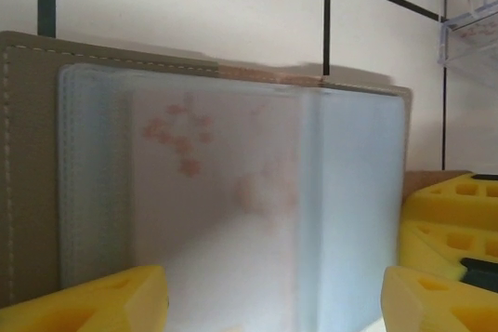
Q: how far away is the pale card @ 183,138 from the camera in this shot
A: Approximately 0.100 metres.
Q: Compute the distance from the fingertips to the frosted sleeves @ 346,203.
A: Approximately 0.058 metres.
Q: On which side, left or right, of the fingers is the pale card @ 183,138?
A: Left.
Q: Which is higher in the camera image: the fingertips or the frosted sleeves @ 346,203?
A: The frosted sleeves @ 346,203.
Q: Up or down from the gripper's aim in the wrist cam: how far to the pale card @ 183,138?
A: Up by 0.030 metres.
